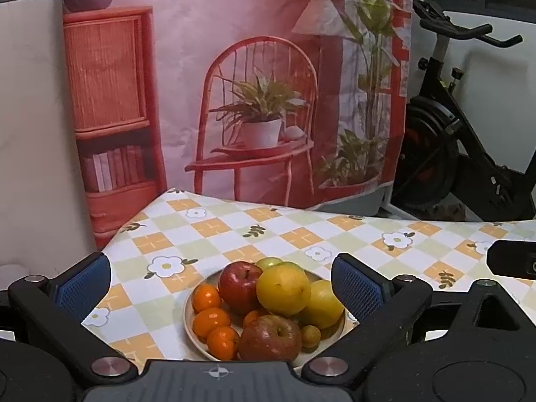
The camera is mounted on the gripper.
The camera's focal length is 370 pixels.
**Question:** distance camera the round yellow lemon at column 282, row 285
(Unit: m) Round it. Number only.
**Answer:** 0.36

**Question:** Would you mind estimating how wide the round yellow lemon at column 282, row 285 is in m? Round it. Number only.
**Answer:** 0.06

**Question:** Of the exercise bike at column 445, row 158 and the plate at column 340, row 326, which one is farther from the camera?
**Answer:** exercise bike

